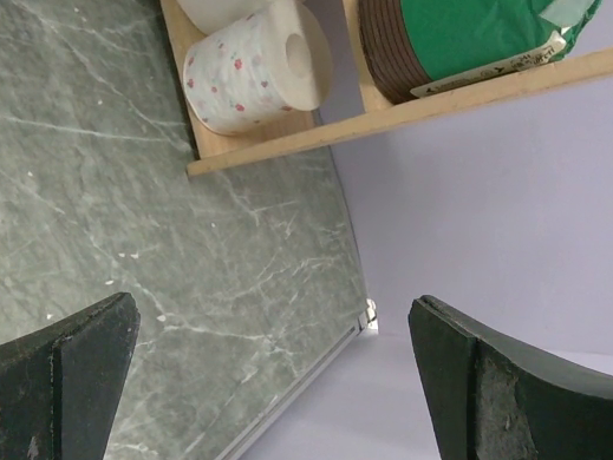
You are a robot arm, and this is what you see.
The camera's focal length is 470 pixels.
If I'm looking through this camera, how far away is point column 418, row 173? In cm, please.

~73.6 cm

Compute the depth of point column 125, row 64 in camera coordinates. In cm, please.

~50.8 cm

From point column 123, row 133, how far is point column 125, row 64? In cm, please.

~7.8 cm

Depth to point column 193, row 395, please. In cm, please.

~54.0 cm

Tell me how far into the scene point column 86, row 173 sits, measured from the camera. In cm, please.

~46.3 cm

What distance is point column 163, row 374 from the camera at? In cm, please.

~51.2 cm

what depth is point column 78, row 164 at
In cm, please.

~45.8 cm

